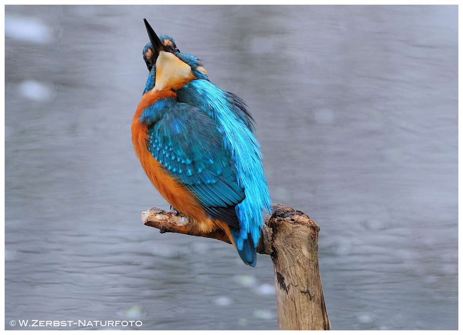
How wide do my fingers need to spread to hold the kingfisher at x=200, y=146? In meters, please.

0.066 m

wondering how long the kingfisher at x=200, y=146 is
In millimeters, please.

150 mm

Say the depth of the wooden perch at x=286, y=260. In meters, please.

0.386 m

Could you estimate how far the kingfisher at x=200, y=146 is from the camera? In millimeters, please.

382 mm

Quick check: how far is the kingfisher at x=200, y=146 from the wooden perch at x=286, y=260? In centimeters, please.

7.9 cm

